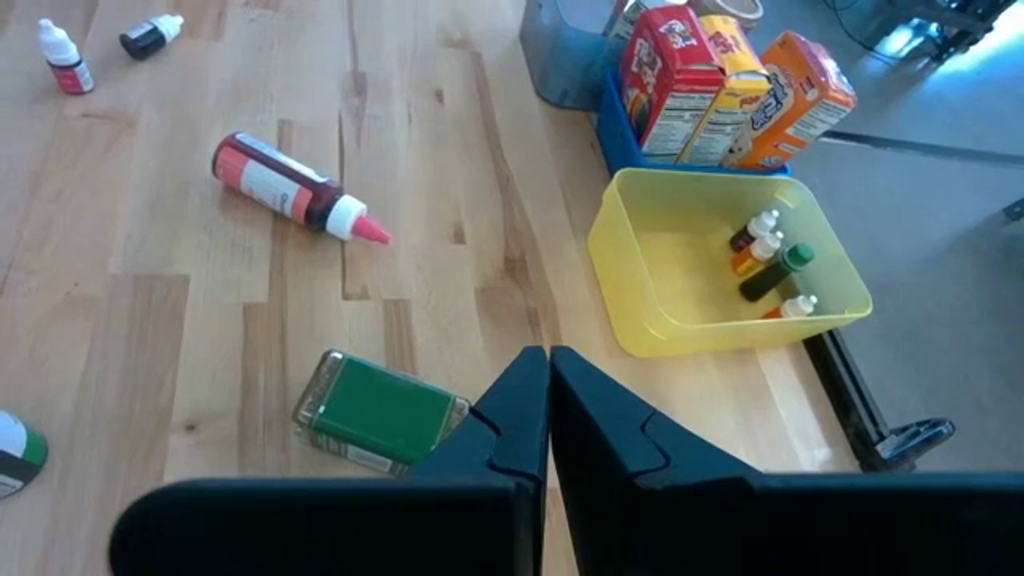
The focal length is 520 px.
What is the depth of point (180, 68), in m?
0.387
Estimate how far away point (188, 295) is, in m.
0.306
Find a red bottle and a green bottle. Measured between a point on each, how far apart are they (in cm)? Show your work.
Red bottle: at (253, 168), depth ≈ 32.2 cm
Green bottle: at (759, 285), depth ≈ 41.7 cm
Gap in the image plane ≈ 36.7 cm
Depth gap = 41.7 − 32.2 = 9.5 cm
Total distance = √(gap in the image plane² + depth gap²) = √(36.7² + 9.5²) = 37.9 cm
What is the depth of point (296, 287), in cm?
32.7
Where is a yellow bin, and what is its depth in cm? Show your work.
Location: (674, 213)
Opposite edges: (596, 267), (839, 244)
Size in pixels = √((839 − 596)² + (267 − 244)²) = 244 px
Real size ≈ 18.9 cm
Depth = focal length × real size ÷ size in pixels = 520 × 18.9 ÷ 244 = 40.3 cm
